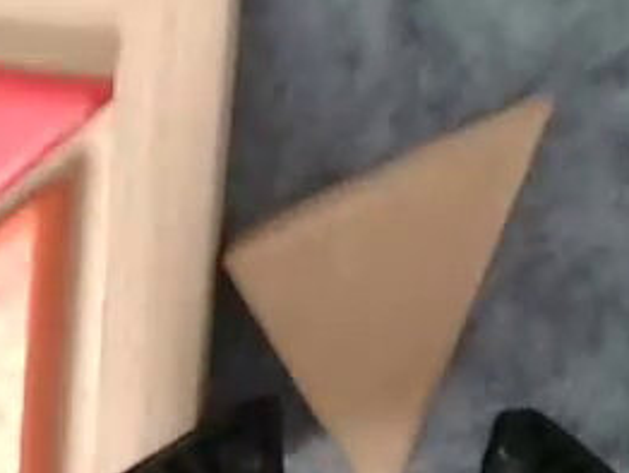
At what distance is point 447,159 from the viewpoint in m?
0.106

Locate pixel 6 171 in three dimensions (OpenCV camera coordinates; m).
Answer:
(-0.030, -0.006, 0.106)

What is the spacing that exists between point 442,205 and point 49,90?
3.9 centimetres

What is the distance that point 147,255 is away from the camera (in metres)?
0.108

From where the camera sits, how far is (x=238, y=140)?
112mm

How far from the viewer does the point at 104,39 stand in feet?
0.333

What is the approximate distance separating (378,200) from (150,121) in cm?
2.3

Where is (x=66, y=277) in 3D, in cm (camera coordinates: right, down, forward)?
(-2.6, 0.4, 11.3)

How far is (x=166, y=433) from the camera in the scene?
0.114m

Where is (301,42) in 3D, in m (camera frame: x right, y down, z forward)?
(-0.001, -0.019, 0.108)

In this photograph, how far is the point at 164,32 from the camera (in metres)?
0.101

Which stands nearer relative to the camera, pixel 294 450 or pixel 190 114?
pixel 190 114

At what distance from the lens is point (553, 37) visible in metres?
0.106

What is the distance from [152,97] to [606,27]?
4.4 centimetres

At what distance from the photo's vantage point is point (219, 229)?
0.115 meters

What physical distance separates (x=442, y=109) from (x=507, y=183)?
0.010 m

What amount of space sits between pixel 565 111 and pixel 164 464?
2.11 inches

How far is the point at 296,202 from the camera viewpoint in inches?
4.48

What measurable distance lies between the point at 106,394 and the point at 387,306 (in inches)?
1.22
